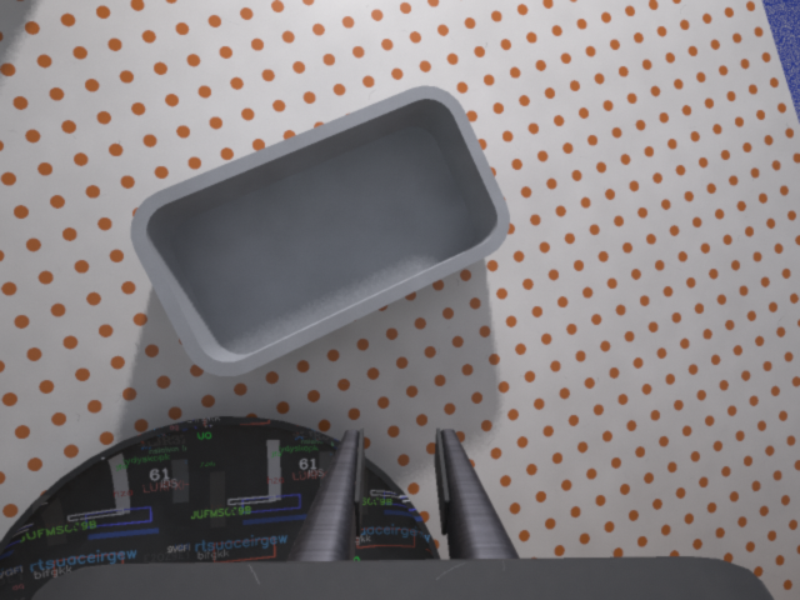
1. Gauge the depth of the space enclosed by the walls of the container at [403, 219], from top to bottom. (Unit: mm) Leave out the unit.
37
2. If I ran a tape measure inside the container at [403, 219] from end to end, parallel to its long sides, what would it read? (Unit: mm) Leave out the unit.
162
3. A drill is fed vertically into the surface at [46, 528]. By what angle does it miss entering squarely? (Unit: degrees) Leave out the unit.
25
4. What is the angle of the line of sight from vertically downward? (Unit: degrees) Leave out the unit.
10
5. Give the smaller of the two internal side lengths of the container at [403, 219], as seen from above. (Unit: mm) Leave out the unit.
81
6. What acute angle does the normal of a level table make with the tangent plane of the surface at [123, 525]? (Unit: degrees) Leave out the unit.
90
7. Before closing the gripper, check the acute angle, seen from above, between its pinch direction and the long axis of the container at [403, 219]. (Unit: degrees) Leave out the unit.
26
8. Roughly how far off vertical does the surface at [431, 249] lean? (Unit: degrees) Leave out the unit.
90
